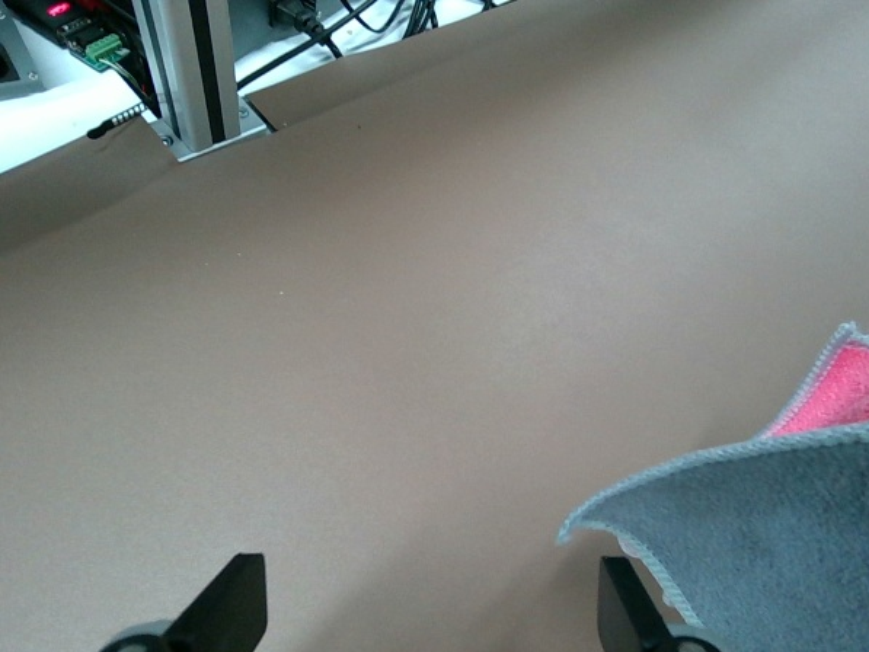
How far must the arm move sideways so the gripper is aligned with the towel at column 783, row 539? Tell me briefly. Around 108 mm to the right.
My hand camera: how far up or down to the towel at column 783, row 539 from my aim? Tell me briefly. Looks like 4 mm up.
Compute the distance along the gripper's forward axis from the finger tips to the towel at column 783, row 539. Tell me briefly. 11 mm forward.
